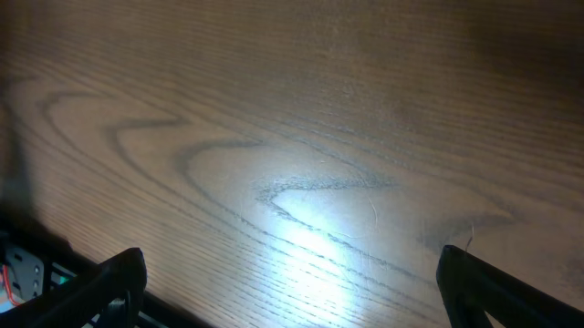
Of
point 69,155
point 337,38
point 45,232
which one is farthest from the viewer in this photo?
point 45,232

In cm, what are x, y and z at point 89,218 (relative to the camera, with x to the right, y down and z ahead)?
(-23.5, 6.6, 34.5)

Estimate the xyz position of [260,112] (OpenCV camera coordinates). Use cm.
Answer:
(-2.5, -4.3, 25.7)

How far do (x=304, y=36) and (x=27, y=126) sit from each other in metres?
0.363

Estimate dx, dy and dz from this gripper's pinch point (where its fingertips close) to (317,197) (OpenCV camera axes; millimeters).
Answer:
(23, -6, 154)

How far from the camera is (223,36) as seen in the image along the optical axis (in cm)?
26.0

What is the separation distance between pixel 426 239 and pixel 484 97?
109mm

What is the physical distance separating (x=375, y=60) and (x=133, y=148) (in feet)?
0.827

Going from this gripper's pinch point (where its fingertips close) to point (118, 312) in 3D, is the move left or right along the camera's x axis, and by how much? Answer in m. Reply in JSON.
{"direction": "left", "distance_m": 0.048}

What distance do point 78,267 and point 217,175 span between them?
23.2 cm

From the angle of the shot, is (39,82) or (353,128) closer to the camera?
(353,128)

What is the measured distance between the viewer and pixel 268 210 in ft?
0.870

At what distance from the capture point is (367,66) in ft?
0.732

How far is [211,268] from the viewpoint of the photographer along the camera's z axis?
29.5cm

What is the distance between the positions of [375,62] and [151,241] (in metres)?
0.284

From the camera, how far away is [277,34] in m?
0.243

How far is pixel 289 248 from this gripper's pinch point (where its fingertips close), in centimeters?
17.3

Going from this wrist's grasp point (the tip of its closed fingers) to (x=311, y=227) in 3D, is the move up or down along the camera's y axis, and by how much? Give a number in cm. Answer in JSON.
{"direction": "down", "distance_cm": 2.1}

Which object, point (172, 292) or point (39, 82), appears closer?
point (172, 292)

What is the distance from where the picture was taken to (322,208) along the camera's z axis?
24.8cm

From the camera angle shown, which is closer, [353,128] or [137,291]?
[137,291]

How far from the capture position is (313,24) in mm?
233

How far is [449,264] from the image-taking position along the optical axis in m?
0.089

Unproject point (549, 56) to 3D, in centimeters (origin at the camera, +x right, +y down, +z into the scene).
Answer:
(16.5, -6.8, 18.6)

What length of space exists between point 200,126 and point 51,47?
0.216m

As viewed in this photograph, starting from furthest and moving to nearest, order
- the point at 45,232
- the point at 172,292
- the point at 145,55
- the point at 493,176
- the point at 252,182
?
the point at 45,232
the point at 172,292
the point at 145,55
the point at 252,182
the point at 493,176

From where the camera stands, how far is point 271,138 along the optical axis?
0.256 m
